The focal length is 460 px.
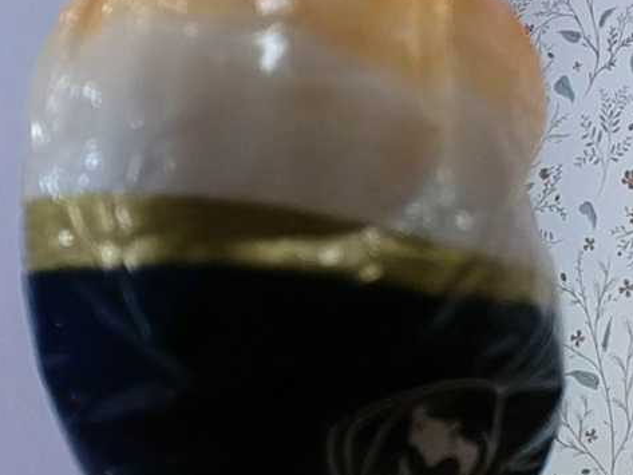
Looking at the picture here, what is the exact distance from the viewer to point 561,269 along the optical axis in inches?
14.69

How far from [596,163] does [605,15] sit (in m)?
0.156

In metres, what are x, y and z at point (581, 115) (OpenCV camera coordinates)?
(0.251, -0.114, 0.372)

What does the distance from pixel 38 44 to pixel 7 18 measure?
0.201 ft

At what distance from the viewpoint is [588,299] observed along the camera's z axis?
344 mm

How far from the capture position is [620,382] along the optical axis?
0.993ft

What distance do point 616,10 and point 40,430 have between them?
2.771ft

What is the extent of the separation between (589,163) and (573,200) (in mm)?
37

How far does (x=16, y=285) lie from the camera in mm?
495

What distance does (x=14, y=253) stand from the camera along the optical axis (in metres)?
0.491

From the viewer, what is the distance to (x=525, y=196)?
415mm

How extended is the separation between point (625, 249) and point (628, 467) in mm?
183

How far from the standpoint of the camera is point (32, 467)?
0.504 m

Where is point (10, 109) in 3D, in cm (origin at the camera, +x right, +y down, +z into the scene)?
(-38.9, -15.8, 47.3)

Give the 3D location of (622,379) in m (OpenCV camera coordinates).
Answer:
(0.247, 0.118, 0.301)

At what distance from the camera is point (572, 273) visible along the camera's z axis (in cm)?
36.3

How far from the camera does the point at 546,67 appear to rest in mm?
411
